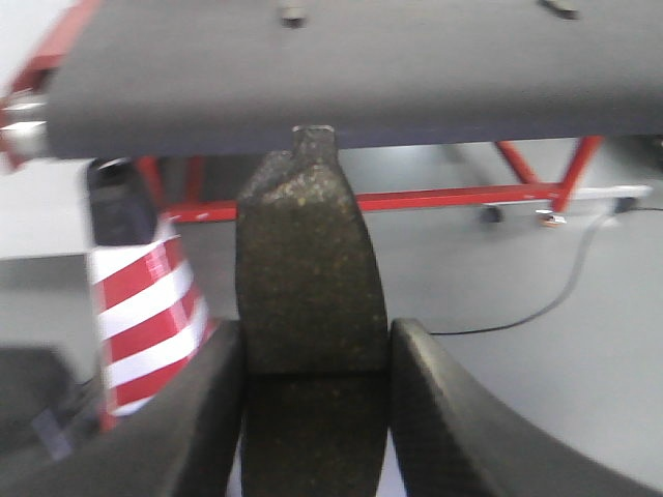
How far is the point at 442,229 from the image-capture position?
1.844 m

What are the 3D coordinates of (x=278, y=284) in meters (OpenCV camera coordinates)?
(-0.009, 0.014, 0.119)

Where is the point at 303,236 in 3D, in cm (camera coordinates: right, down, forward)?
(-0.4, 0.2, 11.9)

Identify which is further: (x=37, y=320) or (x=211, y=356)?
(x=37, y=320)

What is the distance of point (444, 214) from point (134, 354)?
48.84 inches

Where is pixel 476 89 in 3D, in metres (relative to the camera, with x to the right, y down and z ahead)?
(0.226, -0.197, 0.737)

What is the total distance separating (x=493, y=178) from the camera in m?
2.083

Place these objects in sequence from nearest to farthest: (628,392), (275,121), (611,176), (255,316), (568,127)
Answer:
(255,316) → (275,121) → (568,127) → (628,392) → (611,176)

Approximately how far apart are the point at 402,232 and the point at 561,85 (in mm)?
1103

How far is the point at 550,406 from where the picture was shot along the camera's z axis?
1.327 m

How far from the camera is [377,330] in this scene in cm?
12.0

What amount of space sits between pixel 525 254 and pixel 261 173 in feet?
5.865

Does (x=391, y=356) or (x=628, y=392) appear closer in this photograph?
(x=391, y=356)

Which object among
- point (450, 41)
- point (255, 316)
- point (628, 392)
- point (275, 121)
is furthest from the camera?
point (628, 392)

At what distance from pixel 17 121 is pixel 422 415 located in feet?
2.581

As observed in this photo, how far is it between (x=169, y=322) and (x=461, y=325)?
88.5cm

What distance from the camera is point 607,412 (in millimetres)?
1317

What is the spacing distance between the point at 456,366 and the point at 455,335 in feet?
4.809

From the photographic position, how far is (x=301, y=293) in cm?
11.9

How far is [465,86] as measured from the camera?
73.9cm

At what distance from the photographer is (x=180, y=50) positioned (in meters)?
0.816

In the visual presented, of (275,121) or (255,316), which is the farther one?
(275,121)

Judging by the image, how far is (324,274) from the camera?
11.9cm
